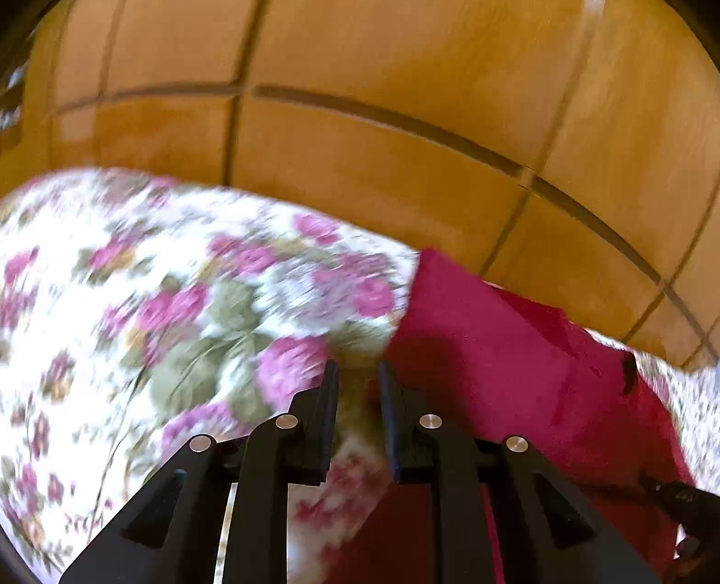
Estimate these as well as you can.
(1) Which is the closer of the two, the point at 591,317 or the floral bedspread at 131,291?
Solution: floral bedspread at 131,291
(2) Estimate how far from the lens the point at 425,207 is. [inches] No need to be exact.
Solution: 14
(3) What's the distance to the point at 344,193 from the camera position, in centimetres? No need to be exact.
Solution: 36
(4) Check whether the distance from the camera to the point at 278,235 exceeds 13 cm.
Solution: Yes.
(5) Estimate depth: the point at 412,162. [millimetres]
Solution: 321
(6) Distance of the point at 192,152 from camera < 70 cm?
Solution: Yes.
